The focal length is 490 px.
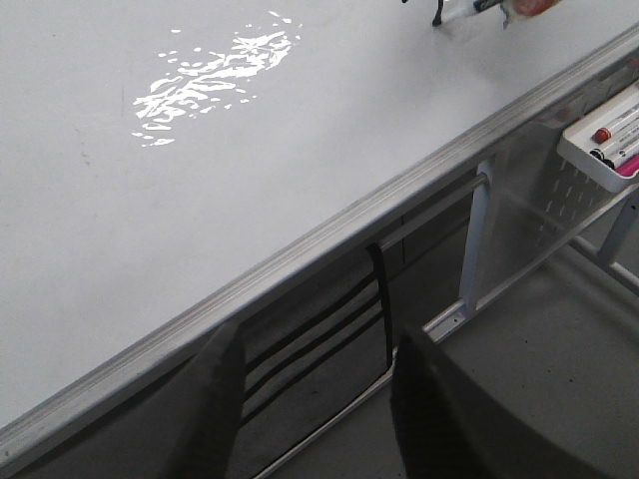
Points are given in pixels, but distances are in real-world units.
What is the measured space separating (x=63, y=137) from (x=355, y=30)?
18.3 centimetres

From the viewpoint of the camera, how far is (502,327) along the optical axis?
1.133m

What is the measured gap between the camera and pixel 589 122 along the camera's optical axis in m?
0.537

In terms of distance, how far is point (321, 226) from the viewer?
0.329 m

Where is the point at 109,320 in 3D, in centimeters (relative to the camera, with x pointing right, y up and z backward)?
(-12.2, -5.9, -28.8)

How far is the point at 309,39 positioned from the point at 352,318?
0.282 meters

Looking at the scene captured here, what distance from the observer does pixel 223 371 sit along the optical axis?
0.089m

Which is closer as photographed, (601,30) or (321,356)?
(601,30)

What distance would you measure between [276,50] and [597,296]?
1.113 meters

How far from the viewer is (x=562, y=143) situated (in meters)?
0.529

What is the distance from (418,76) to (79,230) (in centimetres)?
23.4

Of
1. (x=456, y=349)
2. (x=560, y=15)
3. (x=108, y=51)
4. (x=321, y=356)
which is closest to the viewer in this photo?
(x=108, y=51)

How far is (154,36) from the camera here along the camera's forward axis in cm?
27.2

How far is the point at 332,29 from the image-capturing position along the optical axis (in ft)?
1.013

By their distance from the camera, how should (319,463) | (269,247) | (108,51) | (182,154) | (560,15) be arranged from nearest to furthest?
(108,51)
(182,154)
(269,247)
(560,15)
(319,463)

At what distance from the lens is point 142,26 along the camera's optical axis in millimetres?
269

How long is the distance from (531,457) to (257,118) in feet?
0.856

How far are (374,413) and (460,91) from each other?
86.8 cm

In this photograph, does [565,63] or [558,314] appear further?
[558,314]

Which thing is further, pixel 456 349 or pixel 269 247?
pixel 456 349

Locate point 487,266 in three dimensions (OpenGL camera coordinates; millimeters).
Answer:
(217, -62, -640)

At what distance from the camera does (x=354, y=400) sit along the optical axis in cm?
65.7

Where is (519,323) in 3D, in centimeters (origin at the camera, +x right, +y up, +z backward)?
(45.6, -23.9, -113.3)
